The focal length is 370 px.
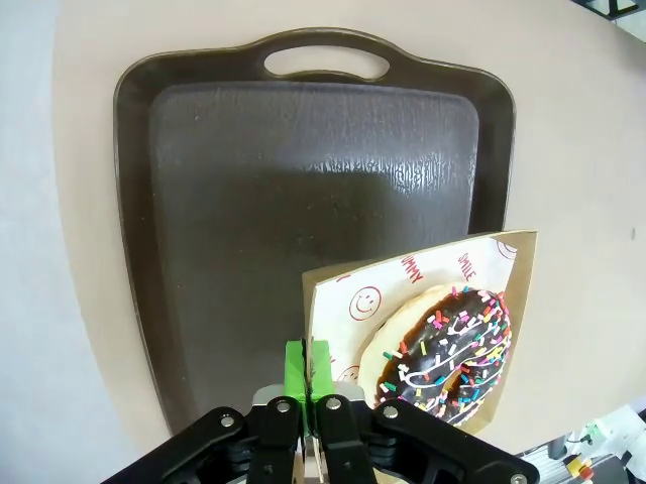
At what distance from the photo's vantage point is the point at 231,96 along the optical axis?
0.234 metres

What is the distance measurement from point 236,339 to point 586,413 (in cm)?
56.6

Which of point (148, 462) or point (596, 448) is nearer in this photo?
point (148, 462)

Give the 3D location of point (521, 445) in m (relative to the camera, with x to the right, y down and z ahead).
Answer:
(0.296, 0.297, 0.432)

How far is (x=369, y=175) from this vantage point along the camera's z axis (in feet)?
0.867

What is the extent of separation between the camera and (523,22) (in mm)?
237

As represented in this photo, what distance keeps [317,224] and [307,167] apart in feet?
0.141

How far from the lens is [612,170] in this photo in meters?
0.295

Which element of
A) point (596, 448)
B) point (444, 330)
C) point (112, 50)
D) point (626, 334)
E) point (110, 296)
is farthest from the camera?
point (596, 448)

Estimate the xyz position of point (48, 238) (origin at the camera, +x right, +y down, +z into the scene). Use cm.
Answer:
(-23.0, -0.7, 24.7)

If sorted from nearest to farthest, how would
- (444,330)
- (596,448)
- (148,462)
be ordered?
1. (148,462)
2. (444,330)
3. (596,448)

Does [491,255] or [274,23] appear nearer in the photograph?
[491,255]

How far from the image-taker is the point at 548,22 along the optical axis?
0.782 ft

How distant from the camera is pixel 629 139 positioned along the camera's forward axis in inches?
11.26

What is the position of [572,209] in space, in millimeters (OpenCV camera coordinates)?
(248, -37, 303)

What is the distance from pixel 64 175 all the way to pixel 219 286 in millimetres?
157

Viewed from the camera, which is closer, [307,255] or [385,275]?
[385,275]

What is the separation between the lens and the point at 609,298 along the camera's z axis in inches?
14.03

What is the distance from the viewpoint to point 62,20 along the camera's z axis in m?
0.191

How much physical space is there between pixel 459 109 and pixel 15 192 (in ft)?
1.219

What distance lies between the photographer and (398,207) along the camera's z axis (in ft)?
0.902

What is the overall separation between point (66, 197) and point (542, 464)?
3.665 ft

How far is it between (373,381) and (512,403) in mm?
350
